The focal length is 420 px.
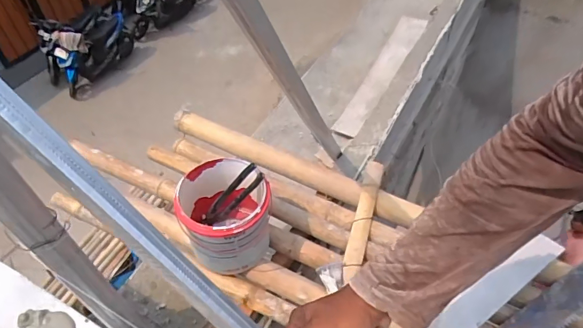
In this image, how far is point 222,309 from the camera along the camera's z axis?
310 millimetres

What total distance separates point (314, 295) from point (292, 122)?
1322 mm

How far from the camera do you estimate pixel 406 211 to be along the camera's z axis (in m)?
1.029

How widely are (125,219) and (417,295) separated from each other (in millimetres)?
293

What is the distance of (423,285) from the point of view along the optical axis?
1.376 feet

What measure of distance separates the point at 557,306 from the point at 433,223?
64.2 centimetres

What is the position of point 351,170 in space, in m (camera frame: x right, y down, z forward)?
(0.179, 0.020, 1.255)

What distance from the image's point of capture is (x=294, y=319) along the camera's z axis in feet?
1.461

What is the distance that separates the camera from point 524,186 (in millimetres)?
372

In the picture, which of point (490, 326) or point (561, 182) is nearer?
point (561, 182)

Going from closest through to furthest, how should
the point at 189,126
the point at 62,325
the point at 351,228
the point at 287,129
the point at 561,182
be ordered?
the point at 561,182
the point at 62,325
the point at 351,228
the point at 189,126
the point at 287,129

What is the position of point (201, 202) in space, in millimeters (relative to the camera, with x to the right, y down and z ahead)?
(-208, 89, 966)

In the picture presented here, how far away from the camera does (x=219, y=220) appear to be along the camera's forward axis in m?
0.951

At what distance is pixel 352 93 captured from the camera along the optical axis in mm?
2302

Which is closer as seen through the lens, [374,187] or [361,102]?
[374,187]

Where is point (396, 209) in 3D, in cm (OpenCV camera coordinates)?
(25.7, 11.1, 103.0)

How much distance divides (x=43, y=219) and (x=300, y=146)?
1.723 m

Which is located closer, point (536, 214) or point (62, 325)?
point (536, 214)

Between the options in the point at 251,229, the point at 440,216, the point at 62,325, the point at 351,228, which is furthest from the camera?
the point at 351,228

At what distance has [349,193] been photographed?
1.058m

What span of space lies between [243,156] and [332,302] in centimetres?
76.4

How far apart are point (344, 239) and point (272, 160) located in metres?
0.289

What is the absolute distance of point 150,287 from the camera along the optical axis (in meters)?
1.631
